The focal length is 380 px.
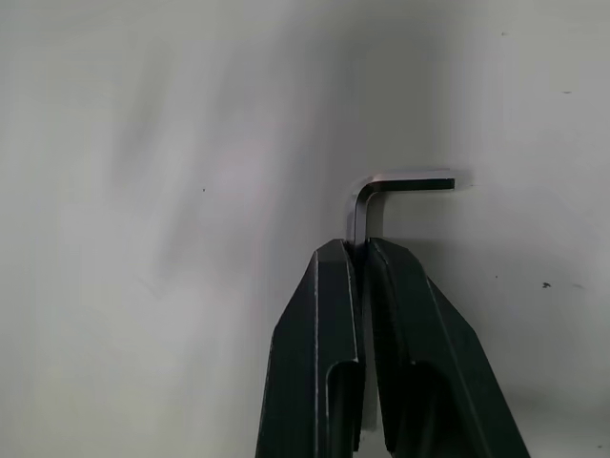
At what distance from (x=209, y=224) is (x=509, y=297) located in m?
0.085

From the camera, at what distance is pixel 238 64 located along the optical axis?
0.384 feet

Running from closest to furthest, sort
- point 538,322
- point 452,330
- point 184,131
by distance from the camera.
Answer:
point 452,330 < point 538,322 < point 184,131

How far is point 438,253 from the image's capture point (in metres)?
0.095

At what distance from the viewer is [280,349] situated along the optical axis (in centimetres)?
6.2

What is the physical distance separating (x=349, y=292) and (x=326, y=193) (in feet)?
0.138

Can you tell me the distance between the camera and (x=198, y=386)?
0.114 m

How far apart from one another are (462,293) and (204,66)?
102 millimetres

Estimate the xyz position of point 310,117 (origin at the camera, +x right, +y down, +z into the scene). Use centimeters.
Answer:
(0.3, -3.2, 10.9)

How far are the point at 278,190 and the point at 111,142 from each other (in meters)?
0.065

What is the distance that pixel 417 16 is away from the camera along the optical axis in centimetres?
10.1

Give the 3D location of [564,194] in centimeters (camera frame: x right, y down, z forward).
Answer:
(6.2, -0.8, 8.8)

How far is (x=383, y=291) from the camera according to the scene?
0.076 metres

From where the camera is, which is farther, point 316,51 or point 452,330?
point 316,51

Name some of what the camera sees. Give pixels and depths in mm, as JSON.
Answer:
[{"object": "loose hex key", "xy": [412, 185], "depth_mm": 97}]

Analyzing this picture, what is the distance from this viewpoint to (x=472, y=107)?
95mm

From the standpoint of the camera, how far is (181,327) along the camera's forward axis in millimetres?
117

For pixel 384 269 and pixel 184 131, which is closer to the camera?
pixel 384 269
